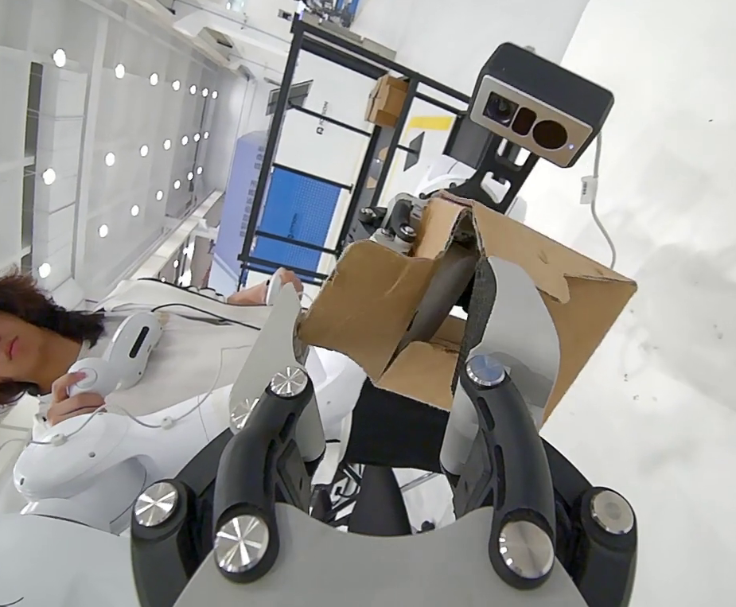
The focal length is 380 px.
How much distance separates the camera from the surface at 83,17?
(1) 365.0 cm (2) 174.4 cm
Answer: 1
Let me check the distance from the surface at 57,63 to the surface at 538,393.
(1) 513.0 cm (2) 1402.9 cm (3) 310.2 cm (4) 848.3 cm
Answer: 1
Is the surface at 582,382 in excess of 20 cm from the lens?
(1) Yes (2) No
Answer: 1
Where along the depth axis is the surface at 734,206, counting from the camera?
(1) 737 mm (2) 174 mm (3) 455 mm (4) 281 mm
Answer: 4
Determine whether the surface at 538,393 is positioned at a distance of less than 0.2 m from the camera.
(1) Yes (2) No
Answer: 1
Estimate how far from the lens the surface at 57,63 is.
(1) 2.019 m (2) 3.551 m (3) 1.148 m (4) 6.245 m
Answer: 2
